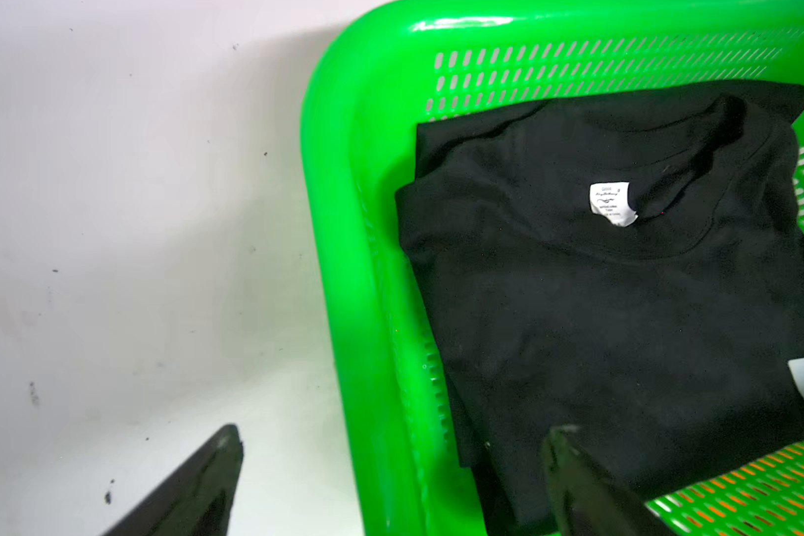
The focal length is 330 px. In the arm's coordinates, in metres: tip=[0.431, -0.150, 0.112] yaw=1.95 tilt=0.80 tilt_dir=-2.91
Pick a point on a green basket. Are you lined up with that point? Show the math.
Green basket: pixel (439, 55)
Spot straight below the gripper: (396, 439)
Offset right in the image ≈ 0.021 m
Offset up in the image ≈ 0.148 m
Image right, in the arm's axes = (cos(yaw), sin(yaw)) = (cos(1.95), sin(1.95)) = (-0.370, 0.929)
Image up, in the arm's axes = (-sin(yaw), cos(yaw)) = (-0.929, -0.370)
Move = offset right × image right + offset up × image up = 0.021 × (-0.370, 0.929) + 0.148 × (-0.929, -0.370) = (-0.145, -0.035) m
New position = tip + move = (0.431, -0.150) + (-0.145, -0.035) = (0.286, -0.185) m
Distance to move = √((-0.145)² + (-0.035)²) = 0.149 m
Lined up (within 0.02 m)? 0.149 ≥ 0.02, so no
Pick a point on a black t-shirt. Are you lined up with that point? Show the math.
Black t-shirt: pixel (634, 332)
Spot straight below the gripper: (396, 439)
Offset right in the image ≈ 0.146 m
Offset up in the image ≈ 0.038 m
Image right, in the arm's axes = (cos(yaw), sin(yaw)) = (cos(1.95), sin(1.95)) = (-0.370, 0.929)
Image up, in the arm's axes = (-sin(yaw), cos(yaw)) = (-0.929, -0.370)
Move = offset right × image right + offset up × image up = 0.146 × (-0.370, 0.929) + 0.038 × (-0.929, -0.370) = (-0.089, 0.122) m
New position = tip + move = (0.431, -0.150) + (-0.089, 0.122) = (0.342, -0.028) m
Distance to move = √((-0.089)² + 0.122²) = 0.151 m
Lined up (within 0.02 m)? 0.151 ≥ 0.02, so no
